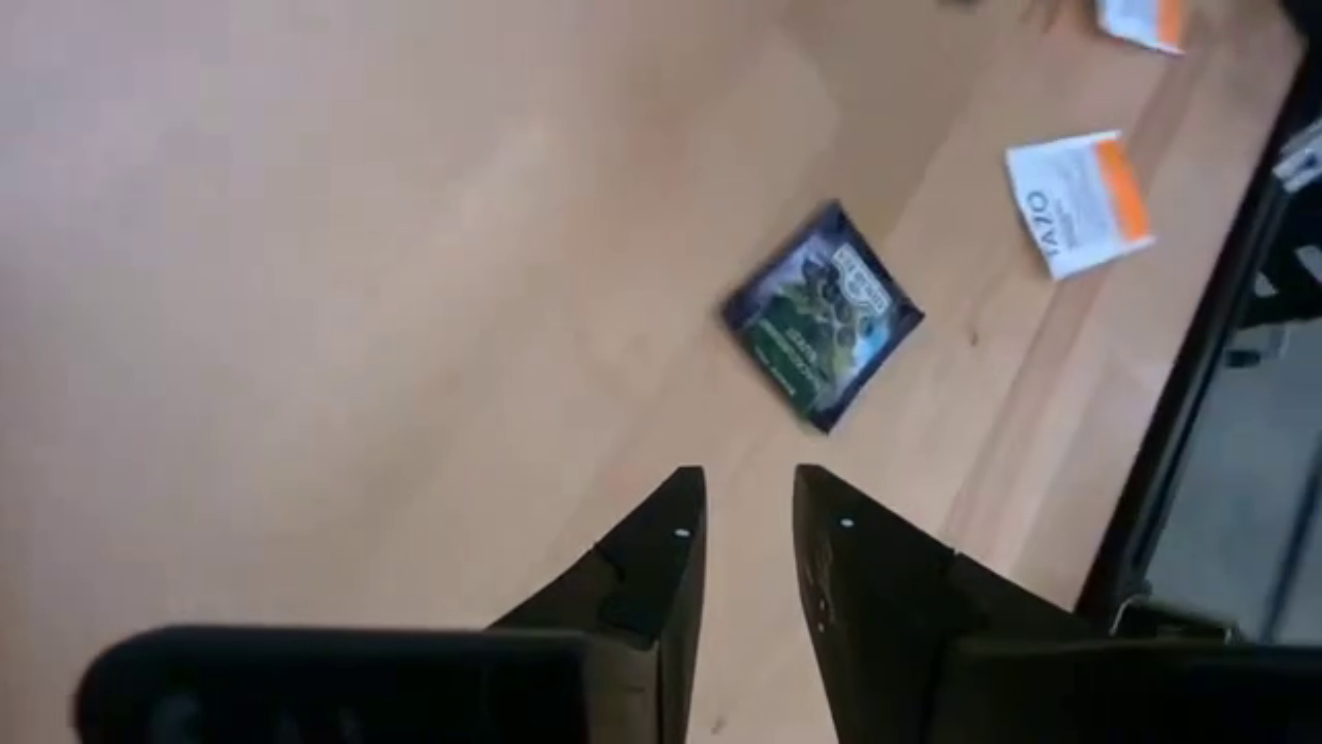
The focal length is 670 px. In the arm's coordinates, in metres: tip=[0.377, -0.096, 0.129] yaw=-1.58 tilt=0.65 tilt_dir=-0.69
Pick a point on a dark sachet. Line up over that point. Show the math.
Dark sachet: at (819, 313)
Going straight down, the gripper lands at: (534, 486)
Offset right in the image ≈ 0.110 m
Offset up in the image ≈ 0.068 m
Image right, in the arm's axes = (cos(yaw), sin(yaw)) = (cos(-1.58), sin(-1.58)) = (-0.009, -1.000)
Image up, in the arm's axes = (-sin(yaw), cos(yaw)) = (1.000, -0.009)
Move = offset right × image right + offset up × image up = 0.110 × (-0.009, -1.000) + 0.068 × (1.000, -0.009) = (0.067, -0.111) m
Target = tip + move = (0.377, -0.096) + (0.067, -0.111) = (0.444, -0.207) m
Distance to move = √(0.067² + (-0.111)²) = 0.130 m
Lined up to begin with (within 0.02 m)? 0.130 ≥ 0.02, so no
